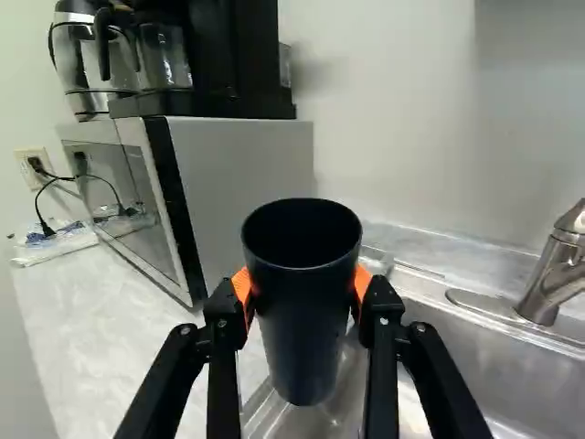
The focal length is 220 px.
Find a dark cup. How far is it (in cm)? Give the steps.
Location: (302, 241)
Edge pixels: (302, 198), (302, 404)
Apparent size = 404 - 198 = 206 px
Physical size ~ 16.2 cm
Depth = focal length * physical size / apparent size = 220 * 16.2 / 206 = 17.3 cm
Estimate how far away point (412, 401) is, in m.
0.44
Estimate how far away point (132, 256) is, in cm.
49.3
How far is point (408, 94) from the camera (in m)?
0.45
